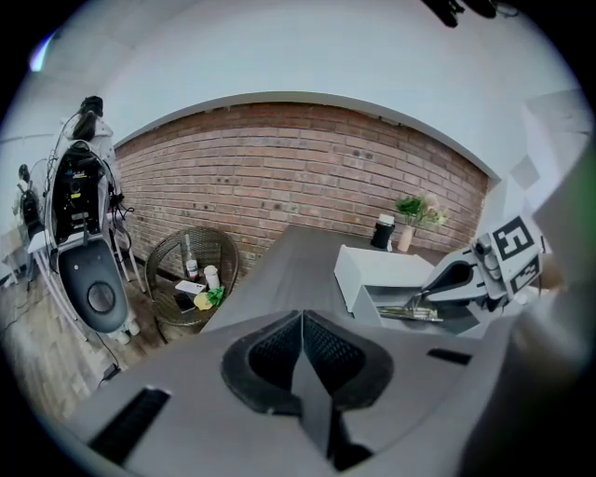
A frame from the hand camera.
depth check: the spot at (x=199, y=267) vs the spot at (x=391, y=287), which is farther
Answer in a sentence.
Between the spot at (x=199, y=267) and the spot at (x=391, y=287), the greater distance from the camera belongs to the spot at (x=199, y=267).
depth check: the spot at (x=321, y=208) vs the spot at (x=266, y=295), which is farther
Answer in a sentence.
Between the spot at (x=321, y=208) and the spot at (x=266, y=295), the greater distance from the camera belongs to the spot at (x=321, y=208).
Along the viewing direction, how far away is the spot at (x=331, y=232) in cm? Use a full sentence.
The distance between the camera and the spot at (x=331, y=232) comes out to 75.8 centimetres.
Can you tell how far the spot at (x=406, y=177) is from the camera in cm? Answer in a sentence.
The picture puts the spot at (x=406, y=177) at a depth of 64.8 centimetres.
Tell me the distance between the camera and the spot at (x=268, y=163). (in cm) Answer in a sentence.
The range from the camera to the spot at (x=268, y=163) is 71.2 centimetres.
